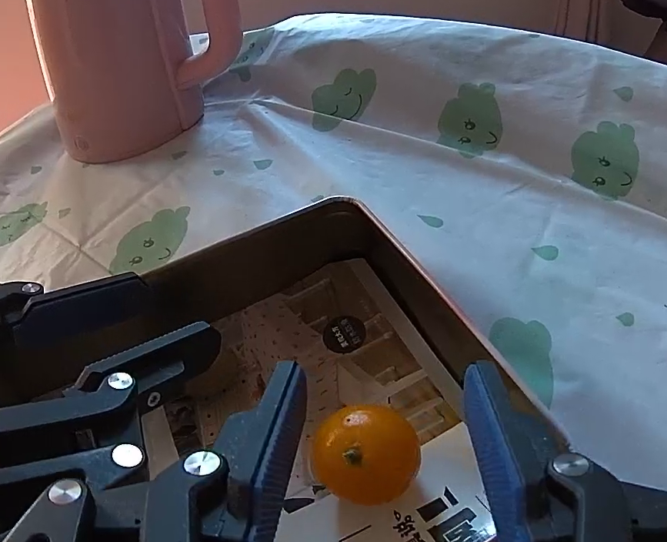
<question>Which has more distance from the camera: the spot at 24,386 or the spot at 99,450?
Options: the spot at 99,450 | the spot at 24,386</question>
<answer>the spot at 24,386</answer>
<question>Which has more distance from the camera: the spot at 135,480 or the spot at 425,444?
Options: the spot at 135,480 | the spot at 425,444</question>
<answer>the spot at 425,444</answer>
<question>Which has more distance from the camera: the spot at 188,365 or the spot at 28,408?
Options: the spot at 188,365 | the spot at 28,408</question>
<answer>the spot at 188,365</answer>
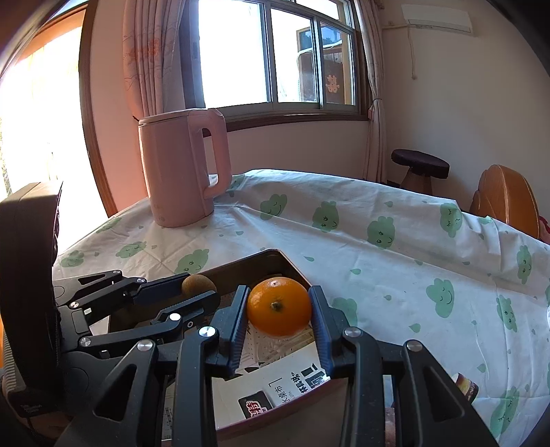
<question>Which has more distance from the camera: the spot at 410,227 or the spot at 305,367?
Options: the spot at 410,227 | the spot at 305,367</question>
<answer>the spot at 410,227</answer>
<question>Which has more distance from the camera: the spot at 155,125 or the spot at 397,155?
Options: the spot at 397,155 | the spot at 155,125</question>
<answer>the spot at 397,155</answer>
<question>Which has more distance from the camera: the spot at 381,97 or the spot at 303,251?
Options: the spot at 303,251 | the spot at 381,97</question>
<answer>the spot at 381,97</answer>
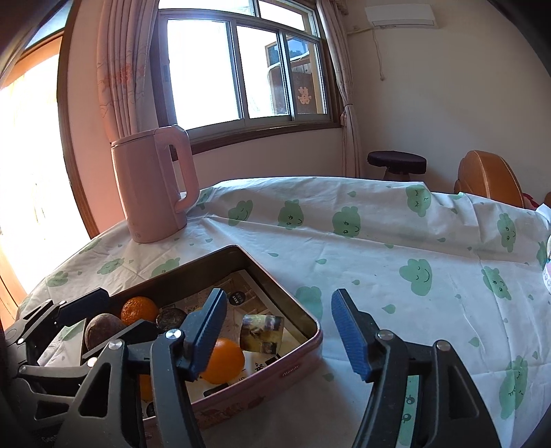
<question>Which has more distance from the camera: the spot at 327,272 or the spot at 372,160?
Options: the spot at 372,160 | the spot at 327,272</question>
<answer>the spot at 372,160</answer>
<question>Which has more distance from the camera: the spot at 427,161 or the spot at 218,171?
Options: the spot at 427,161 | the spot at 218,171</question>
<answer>the spot at 427,161</answer>
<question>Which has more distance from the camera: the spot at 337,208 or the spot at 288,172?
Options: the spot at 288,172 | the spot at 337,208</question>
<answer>the spot at 288,172</answer>
